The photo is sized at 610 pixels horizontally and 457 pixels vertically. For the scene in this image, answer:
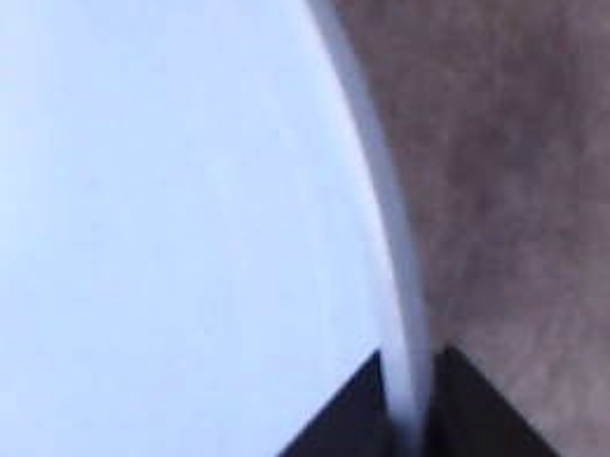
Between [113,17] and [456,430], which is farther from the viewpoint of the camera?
[113,17]

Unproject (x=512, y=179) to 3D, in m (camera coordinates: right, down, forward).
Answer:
(0.047, -0.011, 0.236)

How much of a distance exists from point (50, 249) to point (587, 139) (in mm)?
116

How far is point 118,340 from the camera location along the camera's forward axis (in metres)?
0.169

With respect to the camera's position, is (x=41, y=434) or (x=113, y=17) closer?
(x=113, y=17)

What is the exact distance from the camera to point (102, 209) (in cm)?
16.5

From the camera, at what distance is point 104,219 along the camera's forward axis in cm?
16.5

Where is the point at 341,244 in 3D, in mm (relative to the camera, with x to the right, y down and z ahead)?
(4, 2, 130)

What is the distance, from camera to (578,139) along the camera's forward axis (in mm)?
227

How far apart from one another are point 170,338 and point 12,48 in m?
0.052

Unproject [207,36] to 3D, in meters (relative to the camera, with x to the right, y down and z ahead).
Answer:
(-0.013, -0.025, 0.138)

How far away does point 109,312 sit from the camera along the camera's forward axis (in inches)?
6.67

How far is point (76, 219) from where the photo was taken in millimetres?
170

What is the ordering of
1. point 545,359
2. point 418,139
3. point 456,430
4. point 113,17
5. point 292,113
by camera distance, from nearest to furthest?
point 456,430 < point 292,113 < point 113,17 < point 545,359 < point 418,139

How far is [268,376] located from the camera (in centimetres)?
14.6

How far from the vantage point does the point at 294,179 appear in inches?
5.27

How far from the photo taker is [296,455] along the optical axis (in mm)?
97

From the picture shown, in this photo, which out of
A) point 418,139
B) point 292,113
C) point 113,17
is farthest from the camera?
point 418,139

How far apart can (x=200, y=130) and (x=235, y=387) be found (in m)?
0.036

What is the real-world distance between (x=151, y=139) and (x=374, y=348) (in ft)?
0.157

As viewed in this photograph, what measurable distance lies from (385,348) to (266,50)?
0.045 m

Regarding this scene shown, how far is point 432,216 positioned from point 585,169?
3.9cm

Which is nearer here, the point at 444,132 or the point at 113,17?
the point at 113,17
